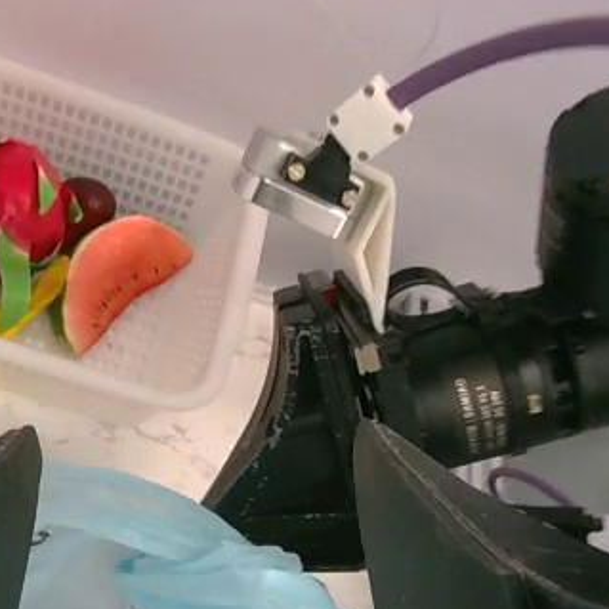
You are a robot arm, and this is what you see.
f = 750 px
From the image, the width of the orange-red slice is estimated at 0.065 m.
Relative to the camera, the orange-red slice sits at a depth of 0.592 m.
Between the dark ball and the pink-red dragon fruit, the one lying at greater depth is the dark ball.
